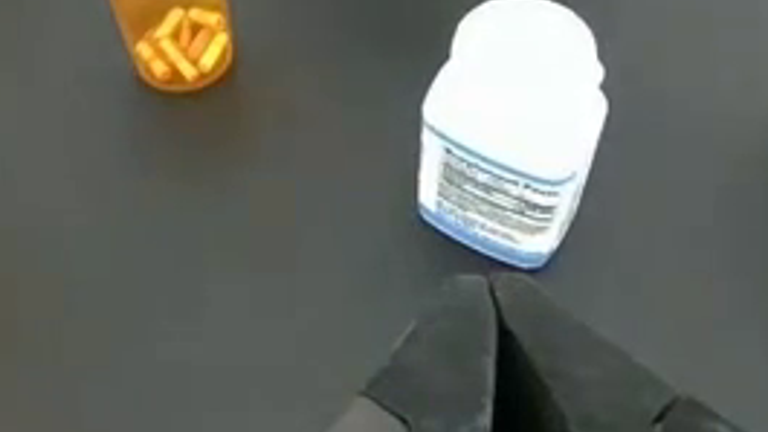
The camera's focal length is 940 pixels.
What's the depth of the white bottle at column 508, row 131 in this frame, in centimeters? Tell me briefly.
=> Depth: 26.1 centimetres.
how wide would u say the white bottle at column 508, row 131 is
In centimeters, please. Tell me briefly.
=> 5.1 centimetres, roughly.
